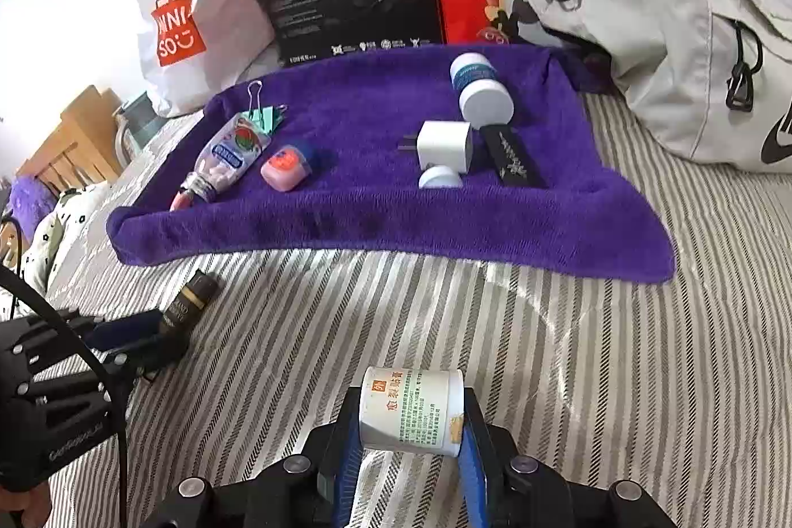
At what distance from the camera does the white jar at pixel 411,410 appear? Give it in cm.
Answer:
Roughly 10.0 cm from the viewpoint.
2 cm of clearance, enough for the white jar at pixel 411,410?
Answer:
no
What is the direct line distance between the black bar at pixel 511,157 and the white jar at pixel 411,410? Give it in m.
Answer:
I get 0.157 m.
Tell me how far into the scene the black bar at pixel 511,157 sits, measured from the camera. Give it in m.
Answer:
Depth: 0.186 m.
